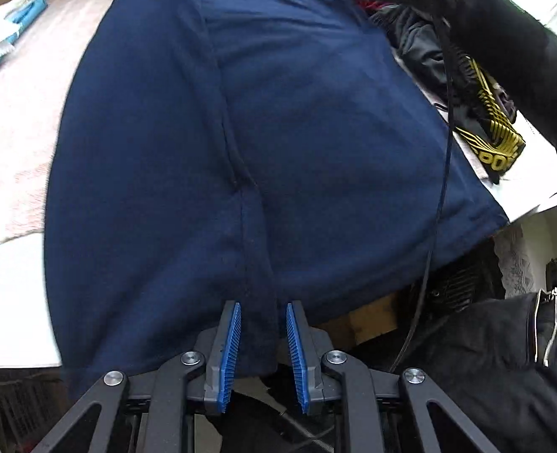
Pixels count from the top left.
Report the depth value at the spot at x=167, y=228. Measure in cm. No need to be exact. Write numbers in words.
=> thirteen centimetres
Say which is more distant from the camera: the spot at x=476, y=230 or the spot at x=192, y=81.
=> the spot at x=476, y=230
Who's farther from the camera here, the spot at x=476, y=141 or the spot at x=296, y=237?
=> the spot at x=476, y=141
